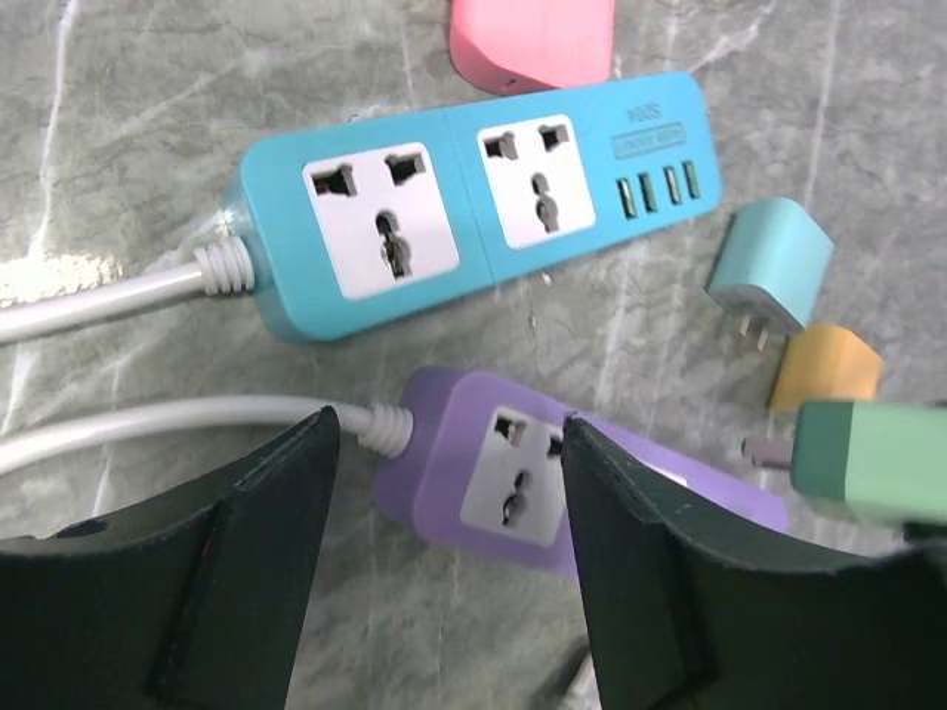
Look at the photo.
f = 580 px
[request] Give me the position of the blue power strip, taking the gripper's closed fingertip point as the reference, in inches along the camera axes (x right, y down, z forward).
[reply] -0.7, -2.0, -0.3
[request] Where in 3D space is the teal adapter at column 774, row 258, relative to the camera? Use the camera axes x right, y down, z forward and give the answer in inches.
[reply] 4.7, -1.6, 8.9
